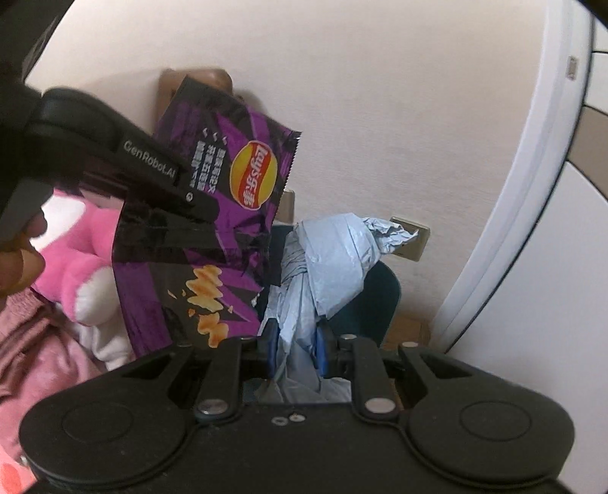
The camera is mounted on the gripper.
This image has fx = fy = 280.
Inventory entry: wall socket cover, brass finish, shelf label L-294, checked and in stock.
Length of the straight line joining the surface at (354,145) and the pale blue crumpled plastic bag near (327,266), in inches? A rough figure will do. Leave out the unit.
15
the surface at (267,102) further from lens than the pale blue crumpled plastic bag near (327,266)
Yes.
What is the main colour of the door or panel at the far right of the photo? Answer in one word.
White
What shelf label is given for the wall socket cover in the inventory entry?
L-294
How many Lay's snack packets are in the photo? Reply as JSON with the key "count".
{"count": 1}
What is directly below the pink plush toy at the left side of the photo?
Folded pink fabric
